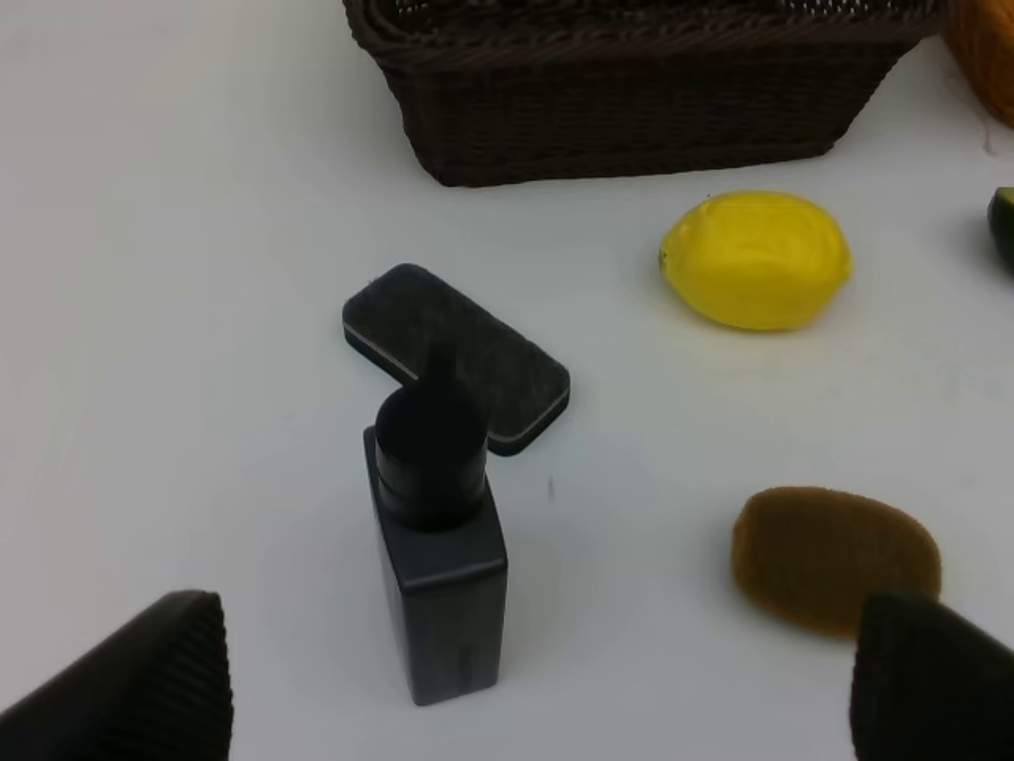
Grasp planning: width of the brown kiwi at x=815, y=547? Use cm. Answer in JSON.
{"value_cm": 5.6}
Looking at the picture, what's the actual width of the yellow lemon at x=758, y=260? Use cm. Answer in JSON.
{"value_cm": 8.9}
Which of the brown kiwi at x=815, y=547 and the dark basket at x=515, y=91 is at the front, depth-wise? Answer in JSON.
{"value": "brown kiwi"}
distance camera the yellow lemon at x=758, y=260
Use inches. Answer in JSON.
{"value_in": 17.5}
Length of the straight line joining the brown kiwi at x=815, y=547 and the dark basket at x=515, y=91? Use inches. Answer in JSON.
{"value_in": 10.3}
